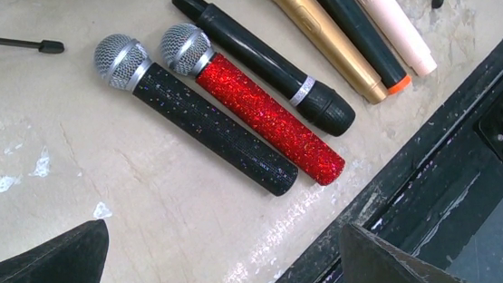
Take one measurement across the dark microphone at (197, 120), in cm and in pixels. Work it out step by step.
Physical size ≈ 23.1 cm
Endpoints: (99, 43), (286, 191)
Size in pixels = √((286 − 99)² + (191 − 43)²) = 238 px
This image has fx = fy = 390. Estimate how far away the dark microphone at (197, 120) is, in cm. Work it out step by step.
Depth = focal length × physical size ÷ size in pixels = 390 × 23.1 ÷ 238 = 37.9 cm
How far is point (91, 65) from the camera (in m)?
0.393
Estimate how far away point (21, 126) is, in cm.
36.8
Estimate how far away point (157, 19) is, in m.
0.418
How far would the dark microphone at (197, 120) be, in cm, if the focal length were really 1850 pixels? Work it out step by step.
Depth = focal length × physical size ÷ size in pixels = 1850 × 23.1 ÷ 238 = 179.6 cm
